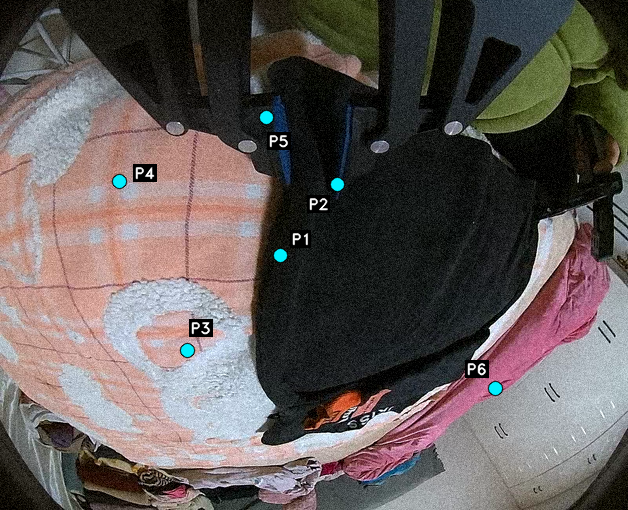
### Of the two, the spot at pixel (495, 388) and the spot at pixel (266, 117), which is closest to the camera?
the spot at pixel (266, 117)

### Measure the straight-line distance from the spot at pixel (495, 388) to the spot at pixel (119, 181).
about 1425 mm

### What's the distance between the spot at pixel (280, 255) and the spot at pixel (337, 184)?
about 43 mm

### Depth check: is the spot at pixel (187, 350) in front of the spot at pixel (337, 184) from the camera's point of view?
no

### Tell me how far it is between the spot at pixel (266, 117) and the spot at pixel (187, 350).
about 143 mm

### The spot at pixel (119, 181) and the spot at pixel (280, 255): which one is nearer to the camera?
the spot at pixel (119, 181)

